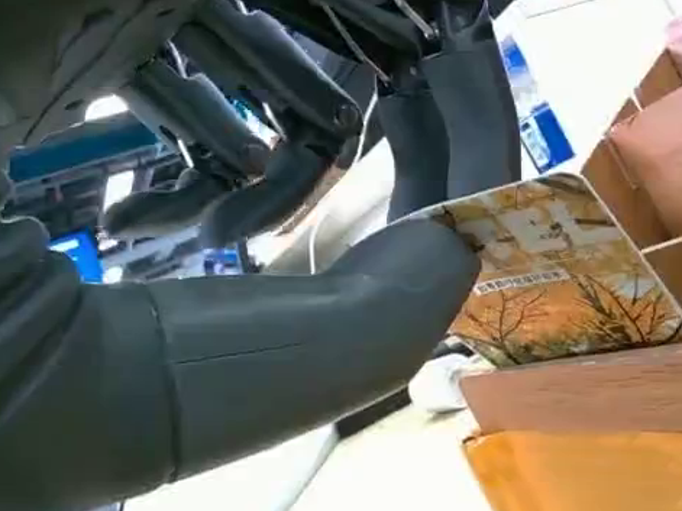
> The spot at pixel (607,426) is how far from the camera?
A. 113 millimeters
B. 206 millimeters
A. 113 millimeters
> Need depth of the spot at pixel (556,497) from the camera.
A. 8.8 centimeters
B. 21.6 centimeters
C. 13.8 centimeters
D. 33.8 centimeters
C. 13.8 centimeters
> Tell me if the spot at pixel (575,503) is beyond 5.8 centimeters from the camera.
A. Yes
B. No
A. Yes
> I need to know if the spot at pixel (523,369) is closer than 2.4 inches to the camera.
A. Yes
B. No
B. No
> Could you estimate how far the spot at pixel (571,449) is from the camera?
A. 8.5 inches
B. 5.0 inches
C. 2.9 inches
B. 5.0 inches
